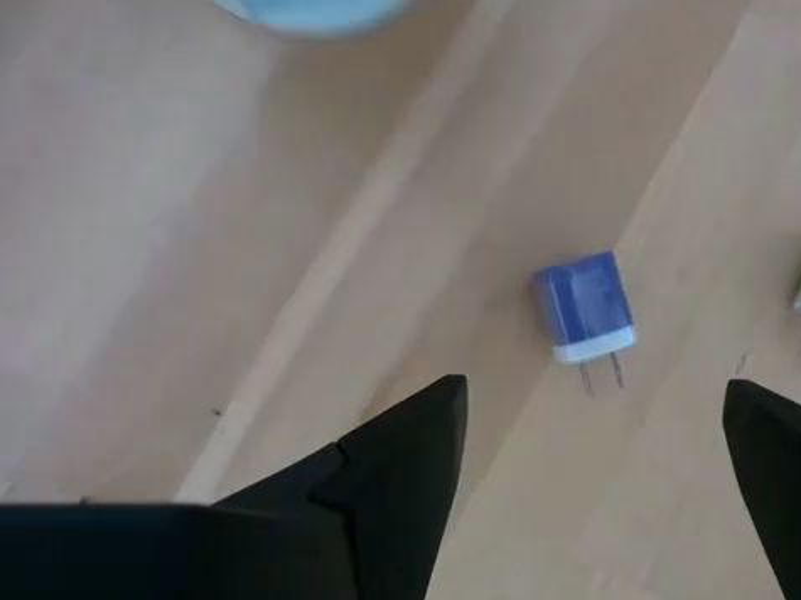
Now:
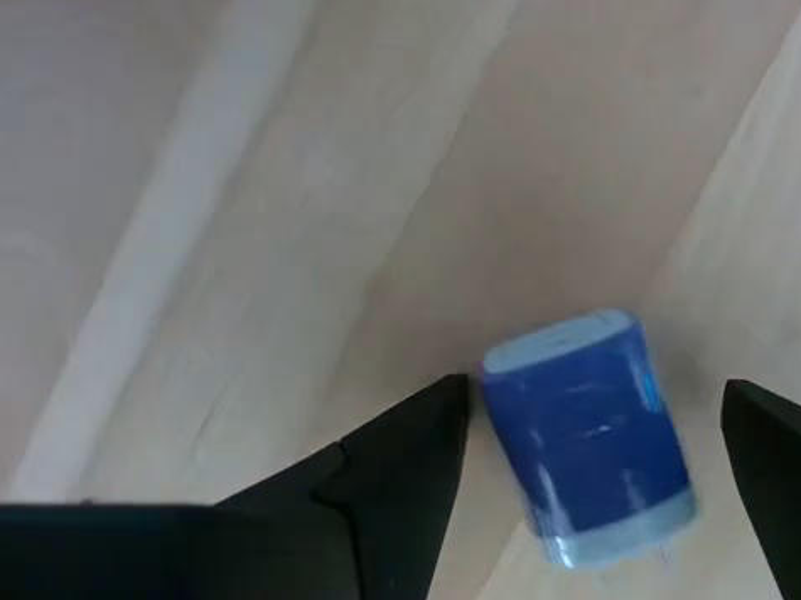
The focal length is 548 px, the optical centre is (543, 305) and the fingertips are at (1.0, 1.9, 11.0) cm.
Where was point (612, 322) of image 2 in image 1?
[597, 253]
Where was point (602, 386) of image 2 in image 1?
[593, 274]
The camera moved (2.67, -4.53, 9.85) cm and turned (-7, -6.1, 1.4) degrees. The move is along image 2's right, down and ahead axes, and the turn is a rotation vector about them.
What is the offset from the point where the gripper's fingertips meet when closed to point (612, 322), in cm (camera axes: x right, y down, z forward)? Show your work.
Same point in image 1: (597, 253)
Lens distortion: small
Without the rotation = (597, 253) rotated by (7, 6.1, -1.4) degrees = (656, 181)
Parallax in y = 181 - 322 = -141 px
Pixels from centre = 181 - 305 = -124 px
Depth = (focal length * move down - pixels from centre * move ahead) / parallax = (548 * (-4.53) - (-124) * 9.85) / (-141) = (-2482.44 - (-1221.4)) / (-141) = -1261.04 / (-141) = 8.9 cm
Right of the camera = (x - centre x) * depth / focal length = (612 - 543) * 8.9 / 548 = 1.1 cm
Down from the camera = (y - centre y) * depth / focal length = (322 - 305) * 8.9 / 548 = 0.3 cm
Offset = (right, down, depth) - fingertips = (1.1, 0.3, 8.9) - (1.0, 1.9, 11.0) = (0.1, -1.6, -2.1) cm
Between the fingers? no
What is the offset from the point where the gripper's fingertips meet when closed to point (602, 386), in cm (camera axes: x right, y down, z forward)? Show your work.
Same point in image 1: (593, 274)
Lens distortion: small
Without the rotation = (593, 274) rotated by (7, 6.1, -1.4) degrees = (652, 203)
Parallax in y = 203 - 386 = -183 px
Pixels from centre = 203 - 305 = -102 px
Depth = (focal length * move down - pixels from centre * move ahead) / parallax = (548 * (-4.53) - (-102) * 9.85) / (-183) = (-2482.44 - (-1004.7)) / (-183) = -1477.74 / (-183) = 8.1 cm
Right of the camera = (x - centre x) * depth / focal length = (602 - 543) * 8.1 / 548 = 0.9 cm
Down from the camera = (y - centre y) * depth / focal length = (386 - 305) * 8.1 / 548 = 1.2 cm
Offset = (right, down, depth) - fingertips = (0.9, 1.2, 8.1) - (1.0, 1.9, 11.0) = (-0.1, -0.7, -2.9) cm
Between the fingers? maybe
